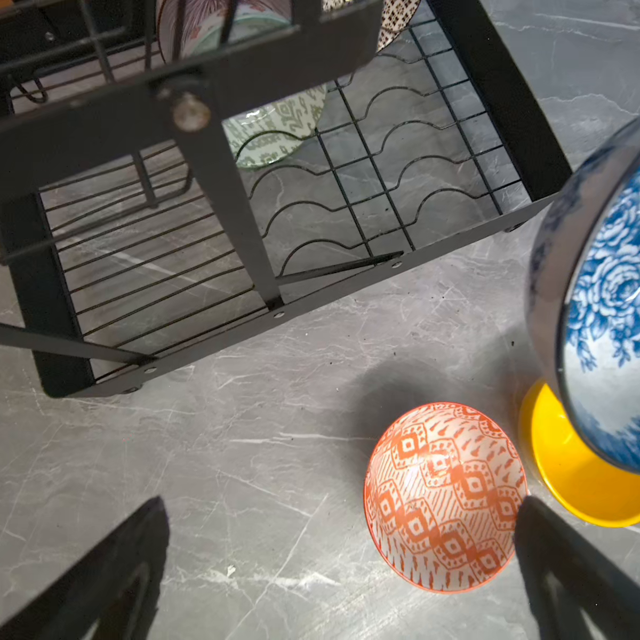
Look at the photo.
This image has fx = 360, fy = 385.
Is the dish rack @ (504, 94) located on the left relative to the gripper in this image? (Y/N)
N

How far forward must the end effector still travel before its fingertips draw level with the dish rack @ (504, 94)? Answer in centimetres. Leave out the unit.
29.7

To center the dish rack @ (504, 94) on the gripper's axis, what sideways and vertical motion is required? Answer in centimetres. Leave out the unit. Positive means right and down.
14.4, -10.7

